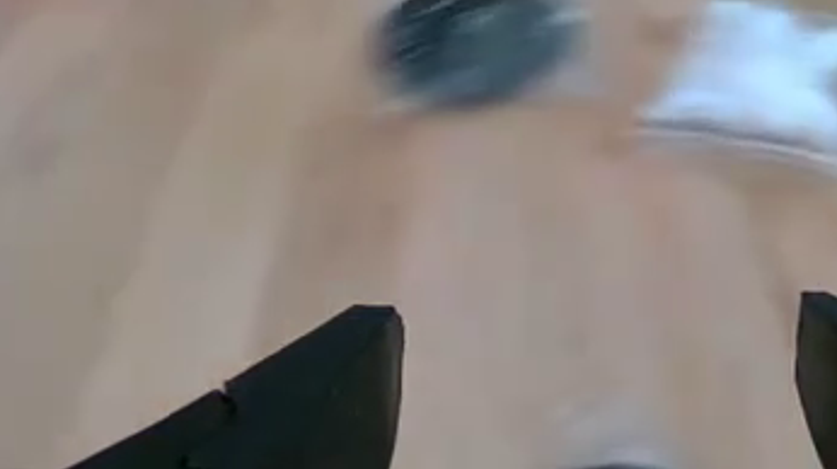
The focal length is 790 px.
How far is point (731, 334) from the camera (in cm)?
27.8
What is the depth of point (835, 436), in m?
0.093
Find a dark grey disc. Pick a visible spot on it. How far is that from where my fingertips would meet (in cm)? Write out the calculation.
Where the fingertips would meet: at (596, 319), depth ~ 11.0 cm
Dark grey disc: at (477, 37), depth ~ 37.1 cm
Forward = object depth - fingertip depth = 37.1 - 11.0 = 26.1 cm
Right of the fingertips ~ -3.2 cm
Down from the fingertips ~ -8.7 cm
Total distance = sqrt(forward**2 + right**2 + down**2) = sqrt(26.1**2 + (-3.2)**2 + (-8.7)**2) = 27.7 cm
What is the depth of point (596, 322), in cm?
27.7
